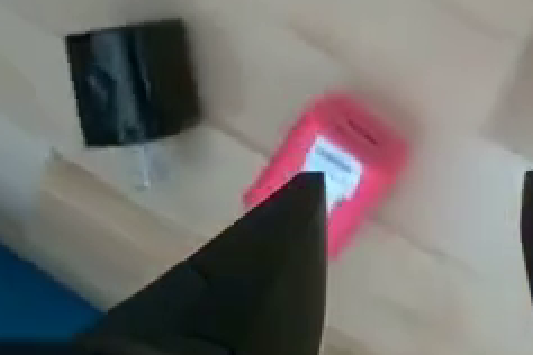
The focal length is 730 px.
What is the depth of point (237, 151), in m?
0.26
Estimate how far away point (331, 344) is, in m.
0.26
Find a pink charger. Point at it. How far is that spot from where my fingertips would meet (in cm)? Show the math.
Where the fingertips would meet: at (432, 206), depth ~ 11.0 cm
Pink charger: at (342, 142), depth ~ 20.7 cm
Ahead = object depth - fingertip depth = 20.7 - 11.0 = 9.7 cm
Right of the fingertips ~ -1.6 cm
Down from the fingertips ~ -0.1 cm
Distance = sqrt(ahead**2 + right**2 + down**2) = sqrt(9.7**2 + (-1.6)**2 + (-0.1)**2) = 9.8 cm
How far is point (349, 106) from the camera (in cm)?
23.2
